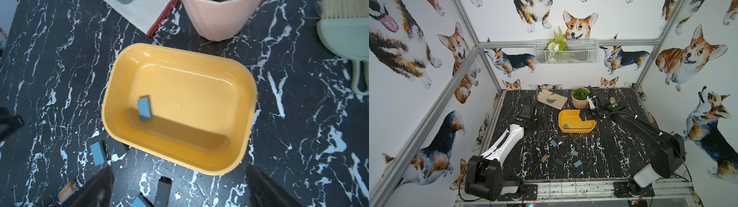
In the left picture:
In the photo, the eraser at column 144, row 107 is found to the left of the gripper.
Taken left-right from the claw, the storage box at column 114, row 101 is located 5 in left.
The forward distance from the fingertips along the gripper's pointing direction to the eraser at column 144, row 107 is 7 in.
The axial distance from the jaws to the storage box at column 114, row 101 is 7 in.
